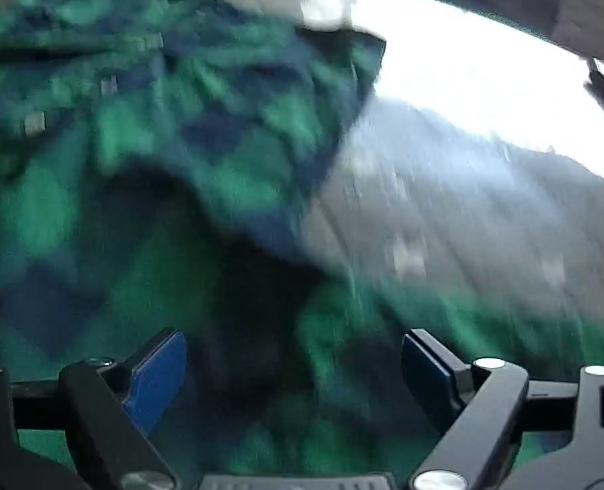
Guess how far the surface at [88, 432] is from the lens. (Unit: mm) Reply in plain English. Estimated at 68 mm.
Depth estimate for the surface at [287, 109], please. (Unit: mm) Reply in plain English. Roughly 309 mm.
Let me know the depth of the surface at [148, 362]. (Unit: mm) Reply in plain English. Roughly 103 mm.
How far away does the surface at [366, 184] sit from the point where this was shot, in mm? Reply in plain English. About 277 mm.
